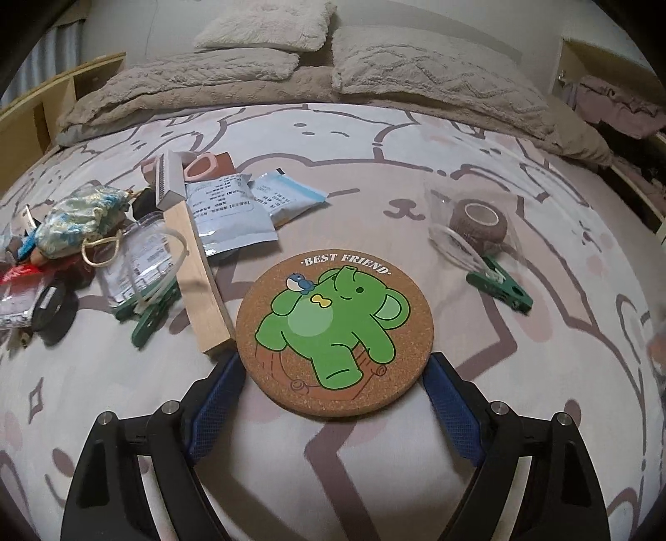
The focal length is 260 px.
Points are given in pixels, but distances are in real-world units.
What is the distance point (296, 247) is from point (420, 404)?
4.60 inches

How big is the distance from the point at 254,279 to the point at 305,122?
1.020 ft

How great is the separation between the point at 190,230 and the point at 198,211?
0.031 m

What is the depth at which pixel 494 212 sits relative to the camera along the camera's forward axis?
0.561ft

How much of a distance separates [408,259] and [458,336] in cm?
6.0

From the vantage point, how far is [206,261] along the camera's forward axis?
12.8cm

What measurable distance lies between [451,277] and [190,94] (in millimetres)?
676

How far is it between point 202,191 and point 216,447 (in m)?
0.164

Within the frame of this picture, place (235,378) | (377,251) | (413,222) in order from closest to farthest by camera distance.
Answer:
(235,378)
(377,251)
(413,222)

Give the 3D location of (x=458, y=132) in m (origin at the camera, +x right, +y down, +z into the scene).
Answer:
(0.239, -0.301, 0.392)

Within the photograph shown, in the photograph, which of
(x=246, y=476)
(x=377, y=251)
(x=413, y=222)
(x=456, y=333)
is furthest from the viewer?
(x=413, y=222)

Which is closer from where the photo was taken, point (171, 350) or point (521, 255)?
point (171, 350)

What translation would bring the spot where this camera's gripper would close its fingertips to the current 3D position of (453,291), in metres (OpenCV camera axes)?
(0.072, -0.034, 0.019)

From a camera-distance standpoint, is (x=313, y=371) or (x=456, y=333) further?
(x=456, y=333)

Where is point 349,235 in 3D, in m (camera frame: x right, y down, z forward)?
(0.009, -0.035, 0.173)

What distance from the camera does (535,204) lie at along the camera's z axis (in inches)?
9.54

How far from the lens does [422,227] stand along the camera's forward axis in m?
0.185

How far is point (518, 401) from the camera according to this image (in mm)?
100

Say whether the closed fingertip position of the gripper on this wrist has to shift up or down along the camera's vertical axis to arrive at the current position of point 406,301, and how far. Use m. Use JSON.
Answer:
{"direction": "up", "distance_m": 0.030}

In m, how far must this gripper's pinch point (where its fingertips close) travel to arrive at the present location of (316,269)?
0.047

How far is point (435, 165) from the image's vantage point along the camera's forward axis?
265 millimetres

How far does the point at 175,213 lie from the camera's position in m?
0.131

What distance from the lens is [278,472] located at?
0.080m

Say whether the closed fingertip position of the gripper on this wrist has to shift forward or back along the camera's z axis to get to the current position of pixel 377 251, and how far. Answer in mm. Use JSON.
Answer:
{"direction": "forward", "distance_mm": 35}

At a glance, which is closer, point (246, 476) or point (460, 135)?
point (246, 476)

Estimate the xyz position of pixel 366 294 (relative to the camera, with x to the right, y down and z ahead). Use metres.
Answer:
(0.015, 0.004, 0.123)

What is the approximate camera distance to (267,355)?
103 millimetres
